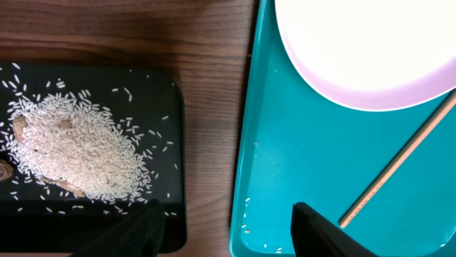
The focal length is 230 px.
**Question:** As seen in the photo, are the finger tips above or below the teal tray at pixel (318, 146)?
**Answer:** below

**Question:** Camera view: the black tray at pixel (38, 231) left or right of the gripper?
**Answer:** left

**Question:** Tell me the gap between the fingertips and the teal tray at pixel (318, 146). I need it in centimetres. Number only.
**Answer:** 16.3

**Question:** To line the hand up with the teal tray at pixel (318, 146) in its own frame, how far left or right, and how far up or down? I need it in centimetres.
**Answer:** right: 9.0, then down: 4.5

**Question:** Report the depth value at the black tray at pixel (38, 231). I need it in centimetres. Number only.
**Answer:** 24.2

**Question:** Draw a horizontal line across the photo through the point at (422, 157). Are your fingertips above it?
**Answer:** no

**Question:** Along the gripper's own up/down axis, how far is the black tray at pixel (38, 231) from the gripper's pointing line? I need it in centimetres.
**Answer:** down: 13.1

